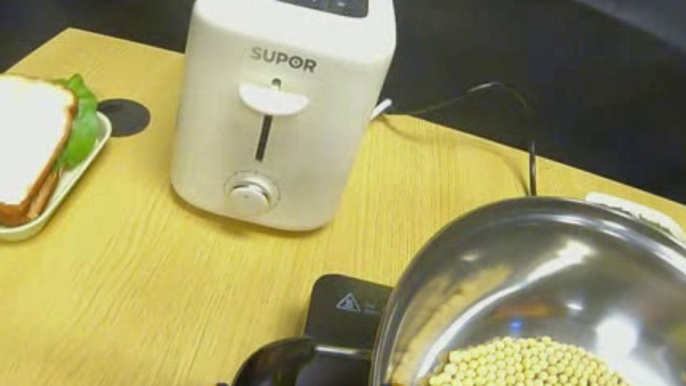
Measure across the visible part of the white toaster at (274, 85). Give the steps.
Real size ≈ 10.7 cm
Edges: (186, 63), (371, 110)
Apparent size = √((371 − 186)² + (110 − 63)²) = 191 px
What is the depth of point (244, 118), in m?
0.278
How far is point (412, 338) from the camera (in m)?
0.198
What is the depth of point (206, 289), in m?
0.280
